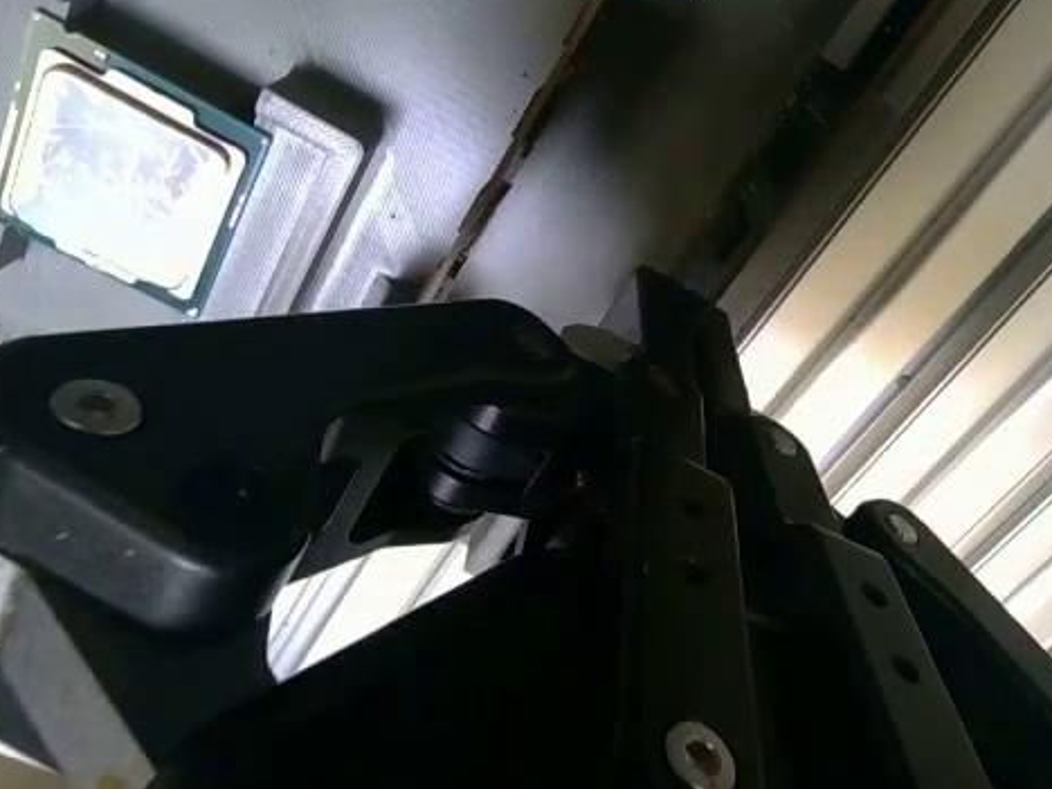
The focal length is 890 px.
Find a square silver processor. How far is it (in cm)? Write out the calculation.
Pixel: (120, 183)
Opposite edges: (9, 127), (223, 220)
Size in the image = sqrt((223 - 9)^2 + (220 - 127)^2) = 233 px
Physical size ≈ 3.5 cm
Distance from the camera = focal length * physical size / size in the image = 890 * 3.5 / 233 = 13.4 cm
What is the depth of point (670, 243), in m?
0.16
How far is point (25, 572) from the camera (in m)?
0.07
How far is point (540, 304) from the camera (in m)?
0.16
